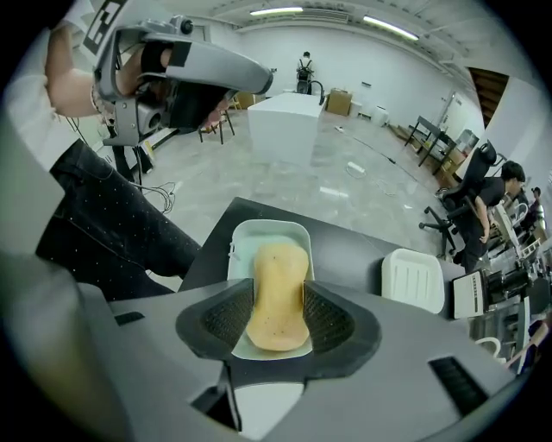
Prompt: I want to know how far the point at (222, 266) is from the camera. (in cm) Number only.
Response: 13.9

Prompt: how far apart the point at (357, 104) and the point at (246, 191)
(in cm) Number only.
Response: 420.9

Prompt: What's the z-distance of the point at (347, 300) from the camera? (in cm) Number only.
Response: 6.3

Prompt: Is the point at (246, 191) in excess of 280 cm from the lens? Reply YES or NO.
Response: NO.

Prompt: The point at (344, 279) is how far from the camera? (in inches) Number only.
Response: 5.2

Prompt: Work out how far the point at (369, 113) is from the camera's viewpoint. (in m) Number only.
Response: 3.041

